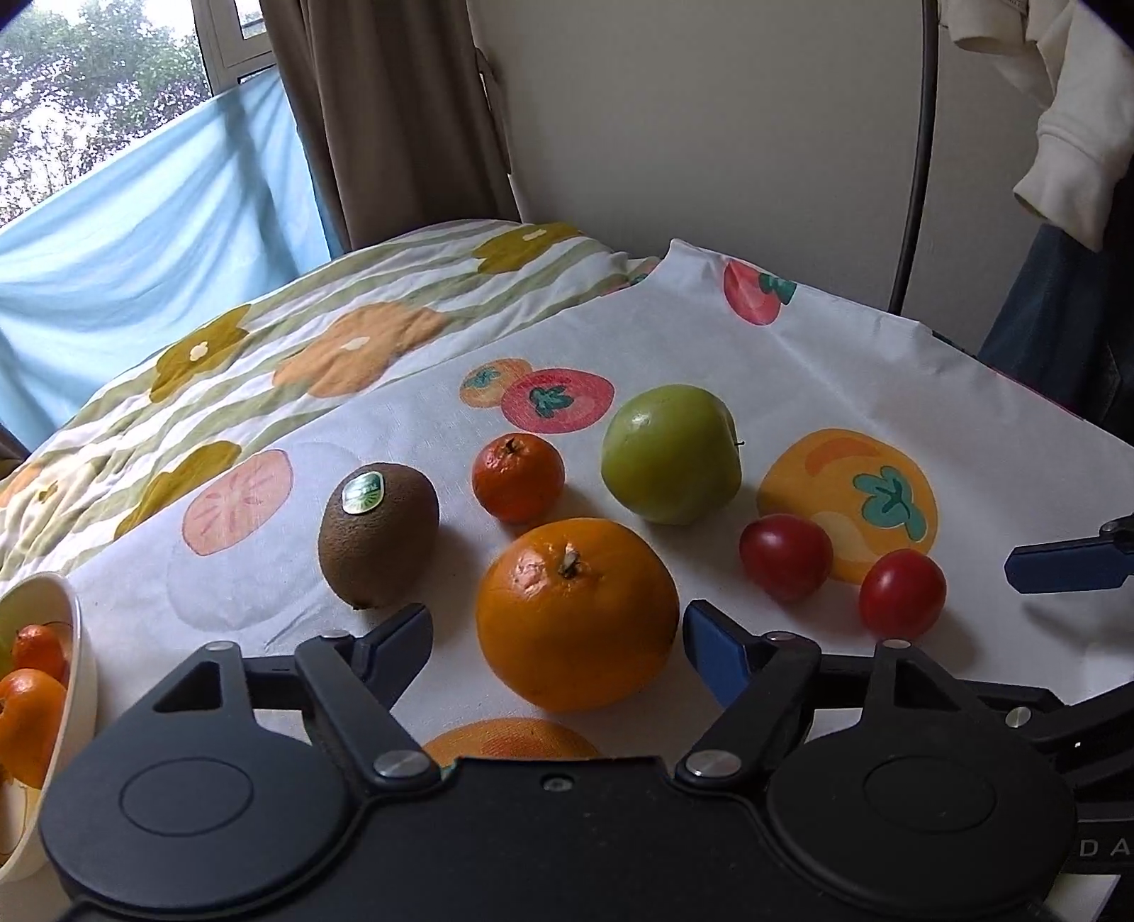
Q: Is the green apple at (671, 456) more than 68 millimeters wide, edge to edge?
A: No
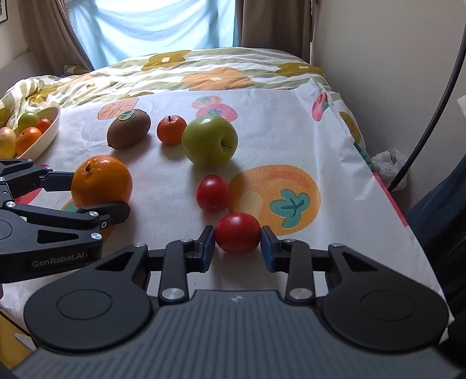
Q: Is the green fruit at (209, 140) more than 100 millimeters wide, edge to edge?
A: No
